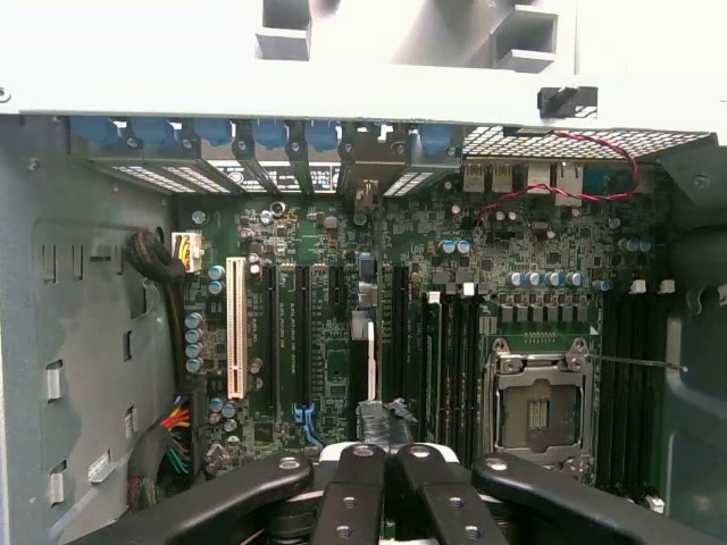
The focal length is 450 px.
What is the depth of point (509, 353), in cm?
29.6
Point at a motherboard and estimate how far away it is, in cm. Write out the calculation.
Position in the image: (437, 301)
Edge pixels: (186, 326), (603, 329)
Apparent span = √((603 - 186)² + (329 - 326)²) = 417 px
Physical span ≈ 27.2 cm
Depth = focal length × physical span / apparent span = 450 × 27.2 / 417 = 29.4 cm
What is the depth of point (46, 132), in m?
0.154
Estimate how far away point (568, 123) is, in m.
0.140
